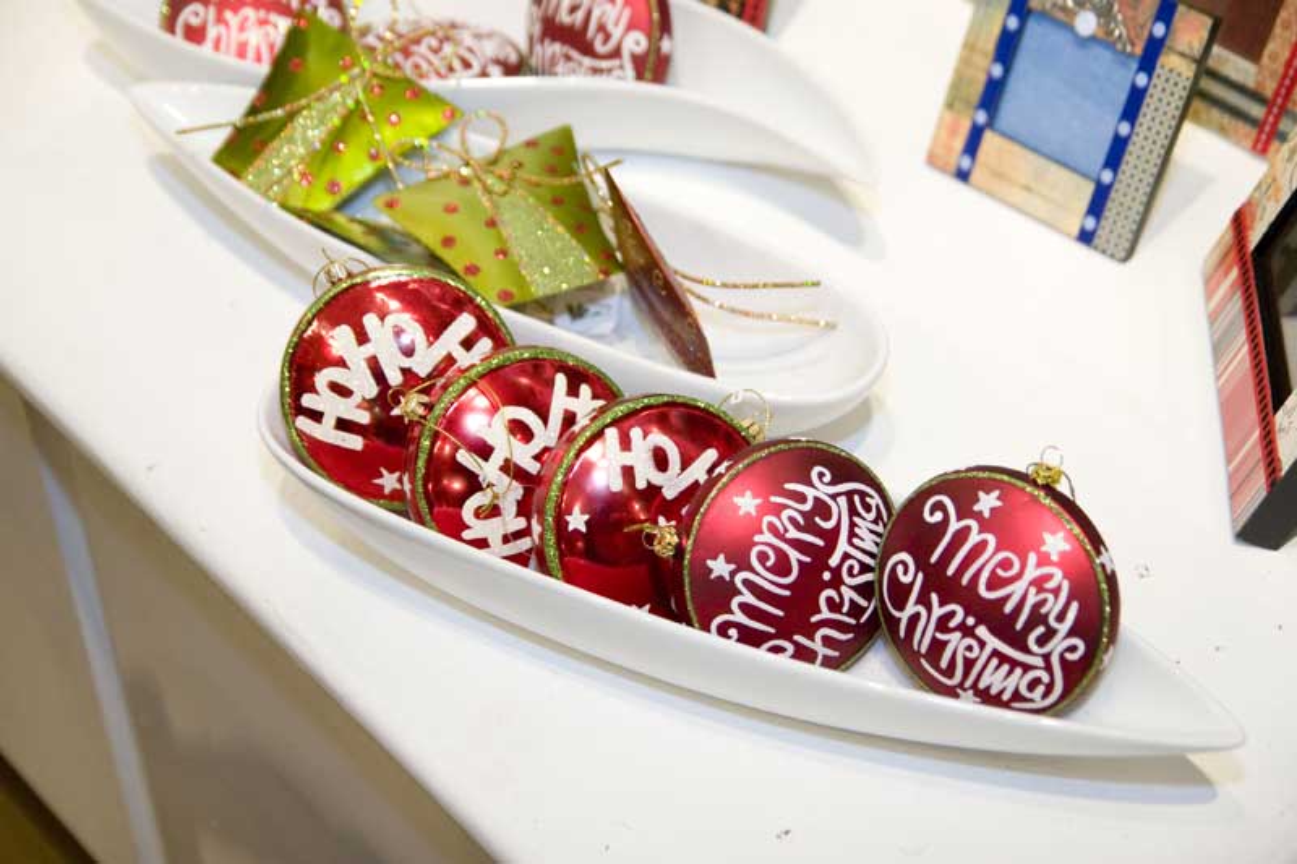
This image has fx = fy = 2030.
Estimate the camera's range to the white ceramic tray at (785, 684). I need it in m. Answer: 0.653 m
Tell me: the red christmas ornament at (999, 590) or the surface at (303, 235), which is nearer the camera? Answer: The red christmas ornament at (999, 590)
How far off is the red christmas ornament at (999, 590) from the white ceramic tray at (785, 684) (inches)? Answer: 2.9 in
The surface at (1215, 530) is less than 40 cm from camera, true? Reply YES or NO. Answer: NO
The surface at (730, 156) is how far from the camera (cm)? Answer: 92.7 cm
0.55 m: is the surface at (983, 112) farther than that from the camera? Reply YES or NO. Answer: YES
